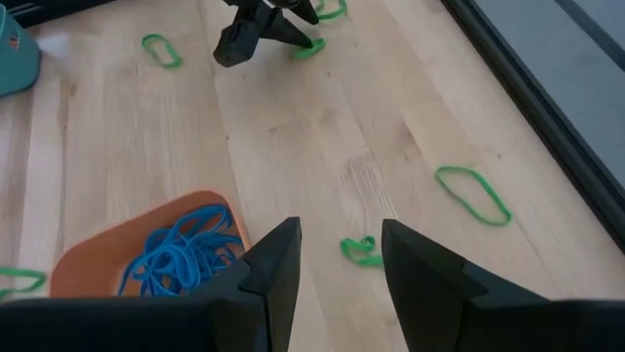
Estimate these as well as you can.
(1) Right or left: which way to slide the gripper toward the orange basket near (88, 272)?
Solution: Going by the photo, left.
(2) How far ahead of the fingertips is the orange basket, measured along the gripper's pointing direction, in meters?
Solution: Approx. 0.13 m.
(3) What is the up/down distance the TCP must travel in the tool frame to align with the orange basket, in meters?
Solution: A correction of 0.12 m down.
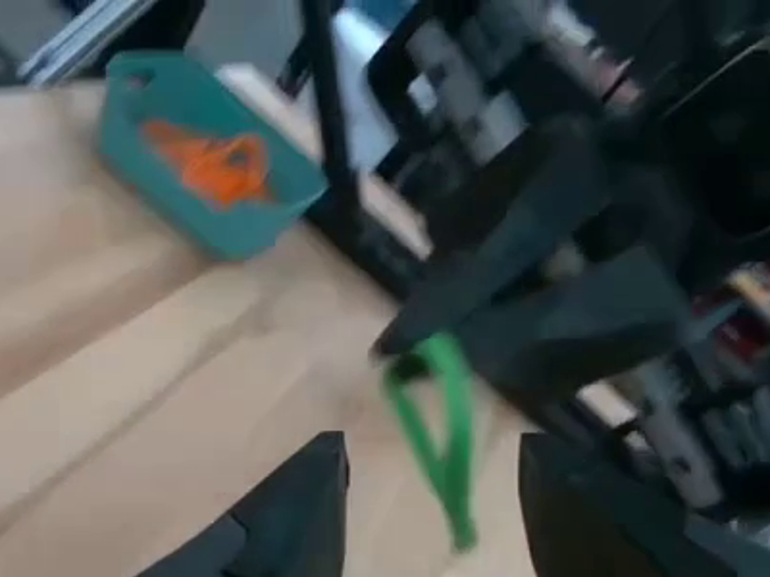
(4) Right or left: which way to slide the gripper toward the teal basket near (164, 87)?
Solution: Going by the photo, left.
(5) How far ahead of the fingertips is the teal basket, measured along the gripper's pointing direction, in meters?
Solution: Approx. 0.41 m.
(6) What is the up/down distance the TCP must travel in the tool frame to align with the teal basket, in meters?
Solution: A correction of 0.08 m up.
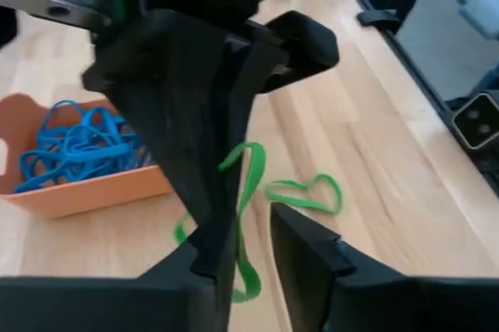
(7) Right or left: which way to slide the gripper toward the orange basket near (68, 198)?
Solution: Going by the photo, left.
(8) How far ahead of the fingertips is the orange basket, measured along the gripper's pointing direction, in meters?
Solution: Approx. 0.10 m.
